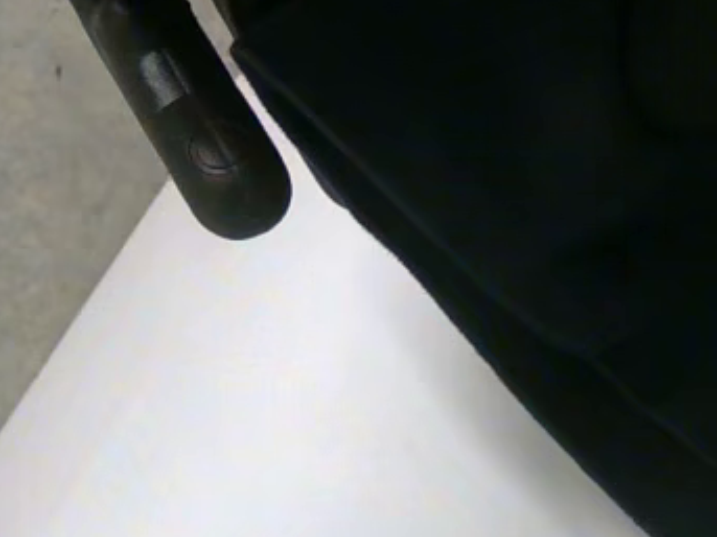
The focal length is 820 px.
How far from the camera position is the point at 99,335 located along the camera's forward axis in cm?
57.0

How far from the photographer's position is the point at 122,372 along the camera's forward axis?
1.701 feet

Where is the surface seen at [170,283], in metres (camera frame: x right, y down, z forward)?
(-0.116, 0.008, 0.530)

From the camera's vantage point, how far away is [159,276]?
54.5 cm

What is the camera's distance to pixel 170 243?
0.558 metres

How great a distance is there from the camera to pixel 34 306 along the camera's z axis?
603 millimetres

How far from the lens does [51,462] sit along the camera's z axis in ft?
1.739

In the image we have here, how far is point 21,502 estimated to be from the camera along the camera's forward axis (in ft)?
1.752

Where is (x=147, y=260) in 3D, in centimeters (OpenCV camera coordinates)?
(-14.1, -0.6, 57.3)

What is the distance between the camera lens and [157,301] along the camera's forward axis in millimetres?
529

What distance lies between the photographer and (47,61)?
0.553m

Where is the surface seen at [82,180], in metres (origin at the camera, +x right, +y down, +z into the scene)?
(-0.189, -0.061, 0.588)
